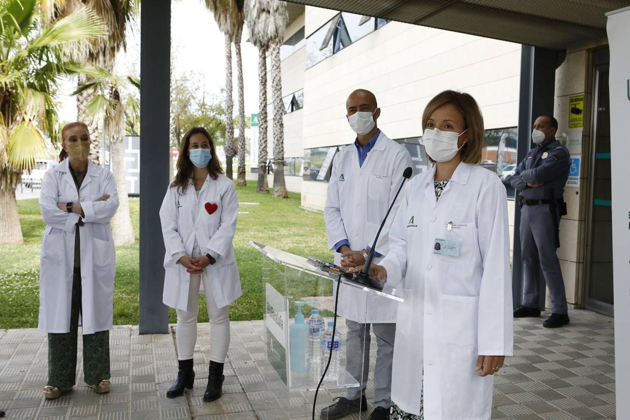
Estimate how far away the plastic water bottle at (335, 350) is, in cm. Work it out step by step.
Opposite edges: (331, 320), (329, 384)
Actual size ≈ 29.0 cm
Apparent size = √((331 − 329)² + (384 − 320)²) = 64 px
Focal length ≈ 550 px
Distance = focal length × actual size ÷ apparent size = 550 × 29.0 ÷ 64 = 249.2 cm
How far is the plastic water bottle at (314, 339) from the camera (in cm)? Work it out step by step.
Opposite edges: (316, 308), (316, 379)
Actual size ≈ 32.2 cm
Apparent size = 379 − 308 = 71 px
Distance = focal length × actual size ÷ apparent size = 550 × 32.2 ÷ 71 = 249.4 cm
